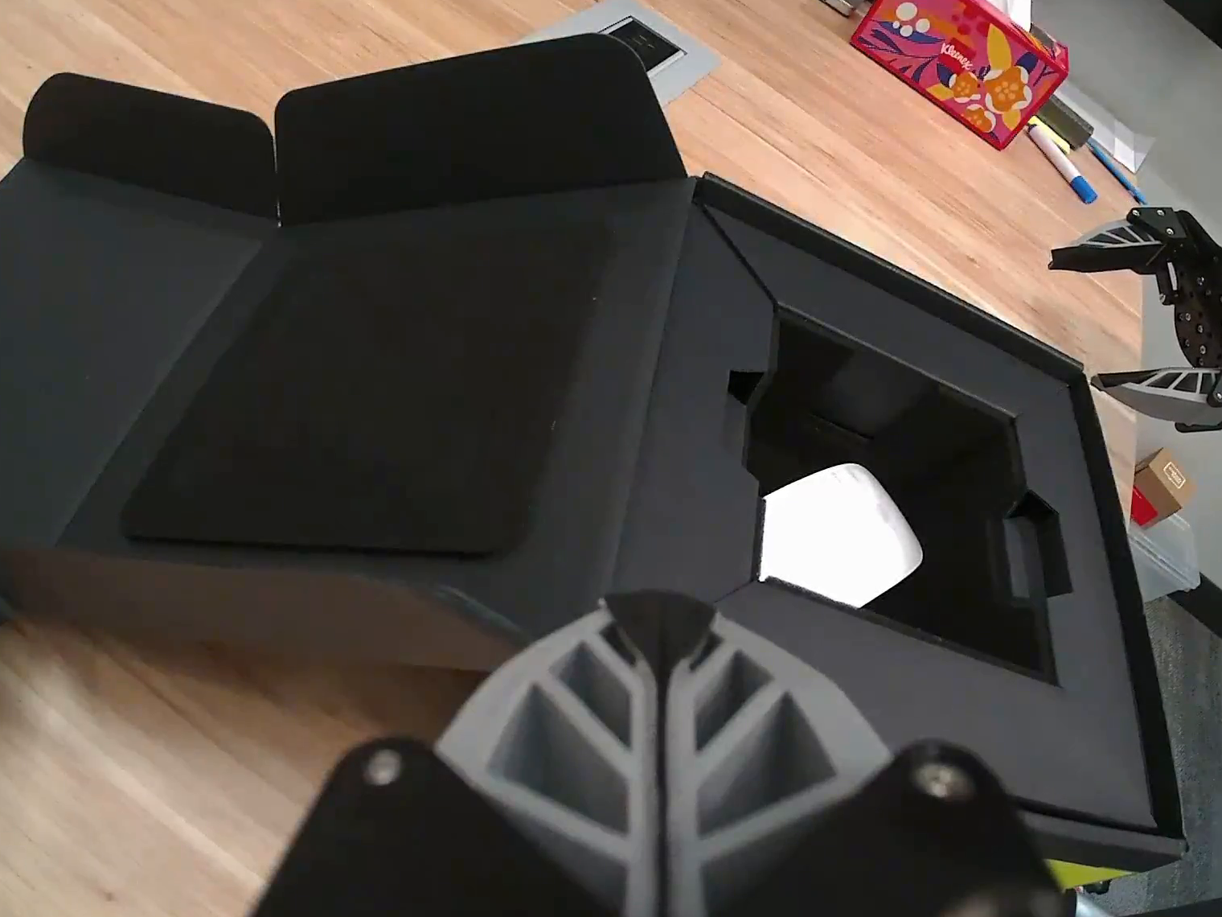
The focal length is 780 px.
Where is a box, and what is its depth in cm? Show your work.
Pixel: (930, 34)
Opposite edges: (926, 96), (991, 7)
Span in pixels = √((991 − 926)² + (96 − 7)²) = 110 px
Physical span ≈ 11.8 cm
Distance = focal length × physical span ÷ span in pixels = 780 × 11.8 ÷ 110 = 83.7 cm
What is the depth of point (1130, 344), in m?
0.767
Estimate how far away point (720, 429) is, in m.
0.255
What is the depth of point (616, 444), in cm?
22.8
